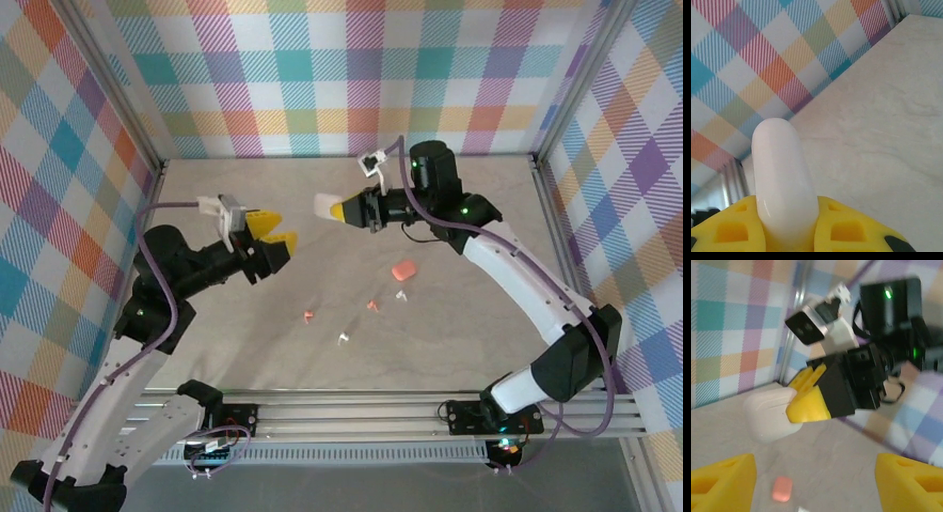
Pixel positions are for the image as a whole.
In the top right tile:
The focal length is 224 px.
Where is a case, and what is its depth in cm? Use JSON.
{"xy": [782, 184], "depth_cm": 7.4}
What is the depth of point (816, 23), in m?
0.654
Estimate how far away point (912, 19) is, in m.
0.649
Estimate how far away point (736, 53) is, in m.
0.619
